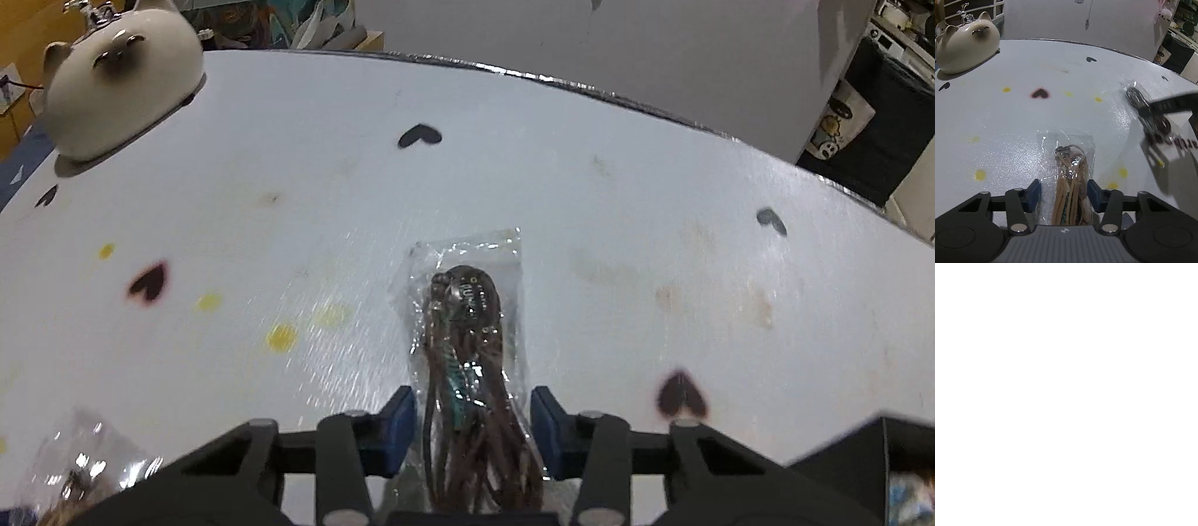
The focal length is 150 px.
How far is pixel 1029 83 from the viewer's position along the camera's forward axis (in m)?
0.272

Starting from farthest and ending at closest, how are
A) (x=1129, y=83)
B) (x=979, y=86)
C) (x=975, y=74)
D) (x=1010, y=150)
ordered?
(x=1129, y=83) > (x=975, y=74) > (x=979, y=86) > (x=1010, y=150)

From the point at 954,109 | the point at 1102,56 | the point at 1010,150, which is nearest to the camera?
the point at 1010,150

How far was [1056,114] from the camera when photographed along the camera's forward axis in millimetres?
234

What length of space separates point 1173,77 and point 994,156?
0.612 m

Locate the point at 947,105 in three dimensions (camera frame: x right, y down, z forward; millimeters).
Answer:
(-217, -55, 218)

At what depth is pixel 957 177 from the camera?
0.151 metres

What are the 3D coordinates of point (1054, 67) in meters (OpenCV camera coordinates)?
(-0.027, -0.143, 0.321)

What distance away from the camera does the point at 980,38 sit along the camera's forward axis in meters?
0.262

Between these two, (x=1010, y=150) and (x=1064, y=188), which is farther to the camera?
(x=1010, y=150)

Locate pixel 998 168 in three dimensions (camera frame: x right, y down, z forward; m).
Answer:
(-0.082, 0.043, 0.169)

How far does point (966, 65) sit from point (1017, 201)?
335mm

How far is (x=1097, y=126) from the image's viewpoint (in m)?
0.231

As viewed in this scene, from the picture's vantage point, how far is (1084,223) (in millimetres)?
131

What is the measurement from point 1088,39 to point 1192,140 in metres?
0.967

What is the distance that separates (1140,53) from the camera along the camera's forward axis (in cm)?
100.0

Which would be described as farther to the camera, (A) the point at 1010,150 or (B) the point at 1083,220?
(A) the point at 1010,150

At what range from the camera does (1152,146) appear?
226 mm

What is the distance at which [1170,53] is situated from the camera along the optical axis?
3.191 ft

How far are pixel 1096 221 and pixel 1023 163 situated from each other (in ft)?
0.358

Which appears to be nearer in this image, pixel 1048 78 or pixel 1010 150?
pixel 1010 150

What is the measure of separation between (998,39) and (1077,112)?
0.311 metres

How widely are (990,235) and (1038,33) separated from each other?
114.3 centimetres
